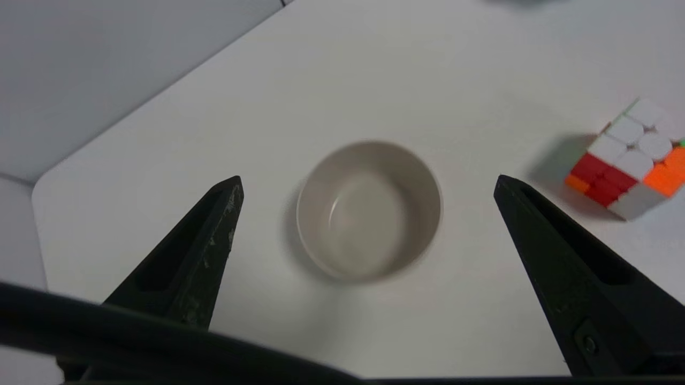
Report the depth value at the spot at (73, 60). Give it in centimetres.
36.9
Compute the depth of the spot at (502, 259) in camera coordinates. Give it in centimetres.
27.9
Report the depth value at the spot at (616, 39). Give it in centimetres.
31.7
